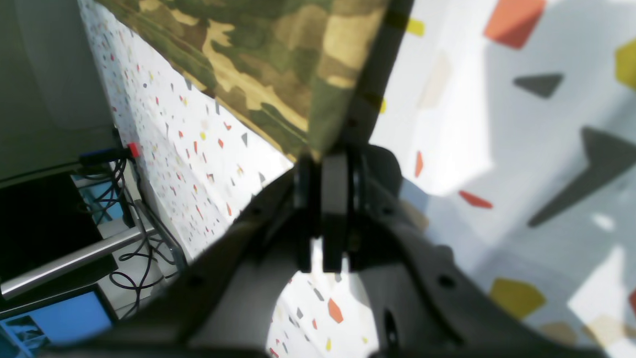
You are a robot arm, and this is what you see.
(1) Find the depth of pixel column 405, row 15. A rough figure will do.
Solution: 7 cm
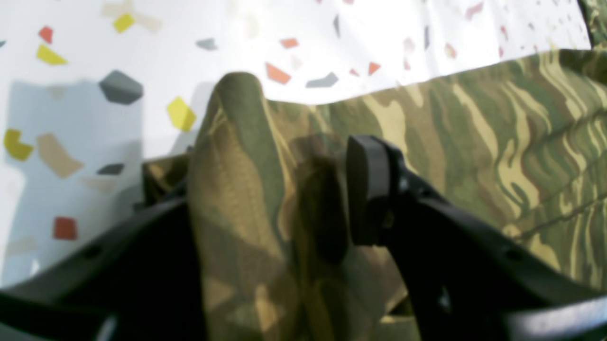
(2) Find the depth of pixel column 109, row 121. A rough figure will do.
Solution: 10 cm
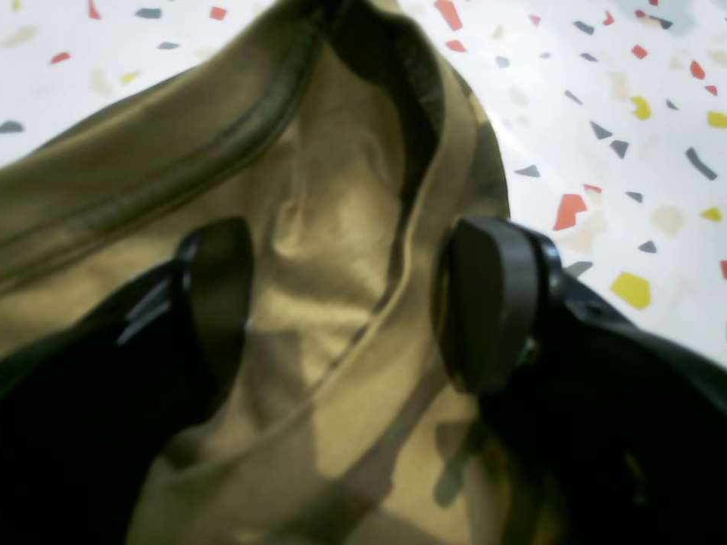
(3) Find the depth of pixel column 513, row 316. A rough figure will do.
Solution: 8 cm
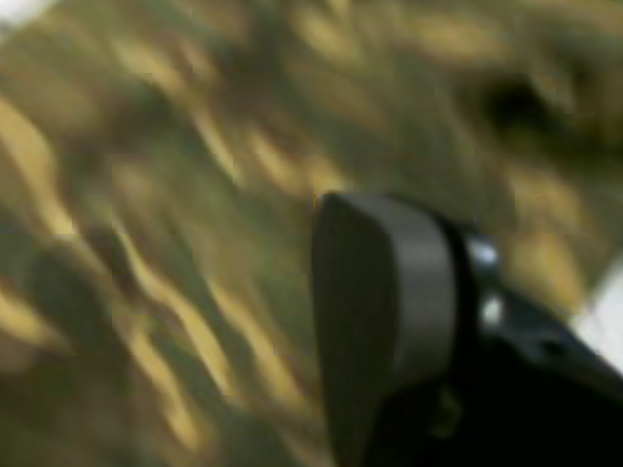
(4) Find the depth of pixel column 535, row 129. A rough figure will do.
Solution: 30 cm
